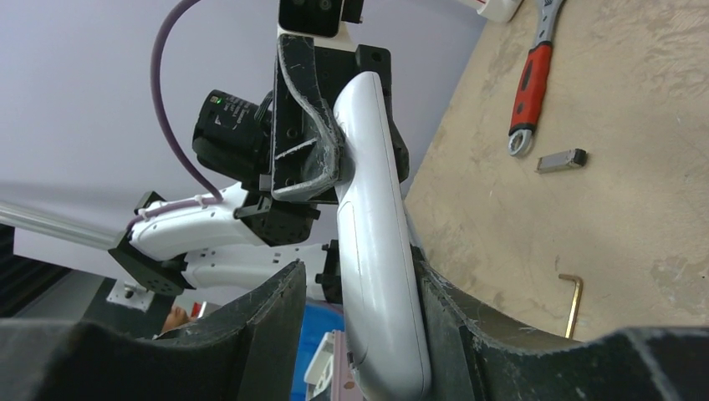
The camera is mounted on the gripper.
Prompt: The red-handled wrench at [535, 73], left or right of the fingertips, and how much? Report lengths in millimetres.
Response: 193 mm to the right

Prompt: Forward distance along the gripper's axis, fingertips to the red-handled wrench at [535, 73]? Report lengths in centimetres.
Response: 29.3 cm

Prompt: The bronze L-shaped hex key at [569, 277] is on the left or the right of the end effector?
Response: right

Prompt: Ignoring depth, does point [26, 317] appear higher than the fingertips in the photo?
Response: no

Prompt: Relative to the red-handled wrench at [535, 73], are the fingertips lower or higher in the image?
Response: lower

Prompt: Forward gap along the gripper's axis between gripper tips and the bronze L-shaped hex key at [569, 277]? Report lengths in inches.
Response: 2.7 in

